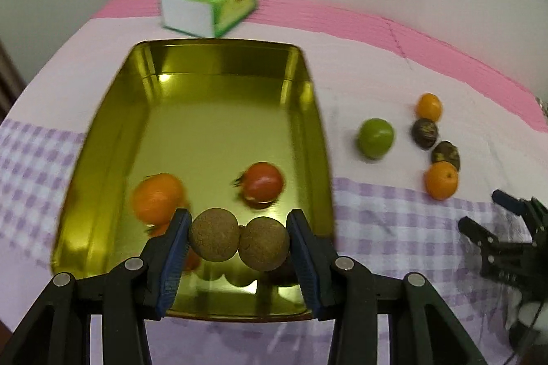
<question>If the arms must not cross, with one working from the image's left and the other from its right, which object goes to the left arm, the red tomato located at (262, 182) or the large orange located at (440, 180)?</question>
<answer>the red tomato</answer>
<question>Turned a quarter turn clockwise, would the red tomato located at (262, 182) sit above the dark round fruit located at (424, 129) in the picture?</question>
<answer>yes</answer>
